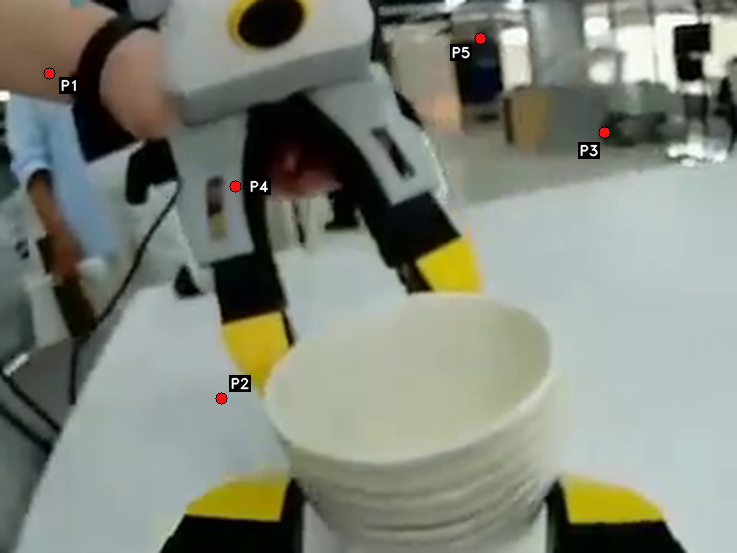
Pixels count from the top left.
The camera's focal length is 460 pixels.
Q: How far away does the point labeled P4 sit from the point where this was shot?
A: ~0.16 metres
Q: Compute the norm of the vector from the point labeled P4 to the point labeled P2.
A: ~0.20 metres
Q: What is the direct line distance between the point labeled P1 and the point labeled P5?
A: ~5.54 metres
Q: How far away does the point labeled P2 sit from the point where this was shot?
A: ~0.31 metres
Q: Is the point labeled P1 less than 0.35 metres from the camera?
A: yes
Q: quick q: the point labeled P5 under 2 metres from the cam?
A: no
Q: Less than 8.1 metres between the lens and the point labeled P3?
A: yes
